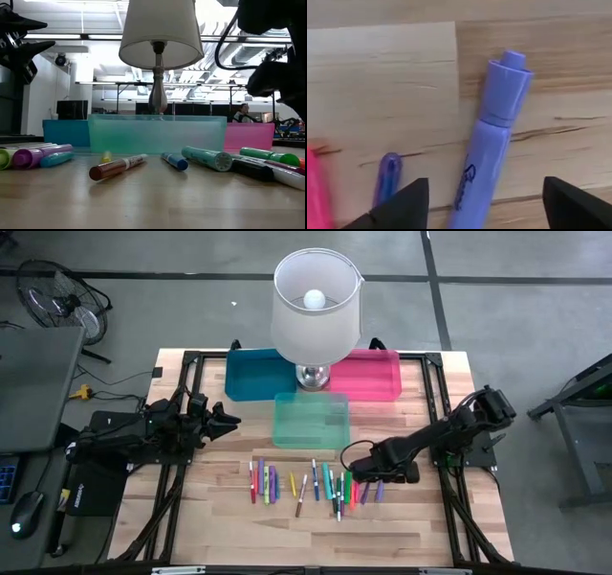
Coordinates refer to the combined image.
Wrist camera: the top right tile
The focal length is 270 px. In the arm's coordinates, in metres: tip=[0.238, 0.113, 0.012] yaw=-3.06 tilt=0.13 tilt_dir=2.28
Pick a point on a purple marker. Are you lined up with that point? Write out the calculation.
Purple marker: at (482, 165)
Where the gripper would land: (484, 164)
Error right in the image ≈ -0.001 m
Error up in the image ≈ -0.001 m
Image right, in the arm's axes = (cos(yaw), sin(yaw)) = (cos(-3.06), sin(-3.06)) = (-0.997, -0.082)
Image up, in the arm's axes = (-sin(yaw), cos(yaw)) = (0.082, -0.997)
Move = error right × image right + error up × image up = -0.001 × (-0.997, -0.082) + (-0.001) × (0.082, -0.997) = (0.001, 0.001) m
New position = tip + move = (0.238, 0.113) + (0.001, 0.001) = (0.239, 0.114) m
Length of the move = √(0.001² + 0.001²) = 0.001 m
Lined up (within 0.02 m)? 0.001 < 0.02, so yes
